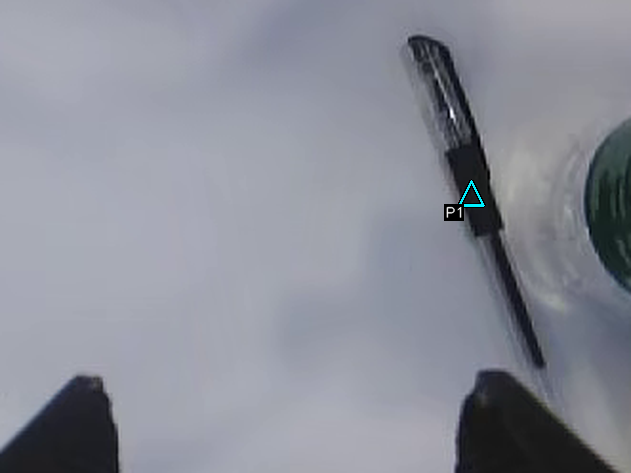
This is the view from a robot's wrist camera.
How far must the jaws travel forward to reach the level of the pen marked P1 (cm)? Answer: 18
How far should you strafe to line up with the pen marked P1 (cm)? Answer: 7 to the right
